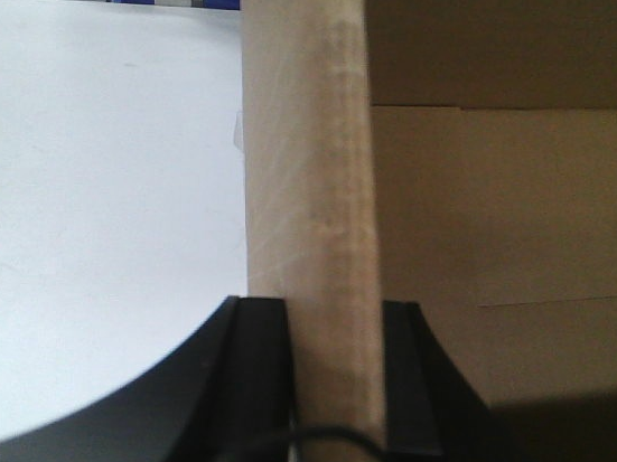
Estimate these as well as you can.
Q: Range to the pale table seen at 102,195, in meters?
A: 0.527
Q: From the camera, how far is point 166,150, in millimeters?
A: 561
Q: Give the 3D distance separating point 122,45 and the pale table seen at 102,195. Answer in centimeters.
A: 18.8
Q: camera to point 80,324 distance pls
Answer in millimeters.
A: 470
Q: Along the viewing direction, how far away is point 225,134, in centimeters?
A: 58.2
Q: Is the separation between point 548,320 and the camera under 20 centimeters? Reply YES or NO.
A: NO
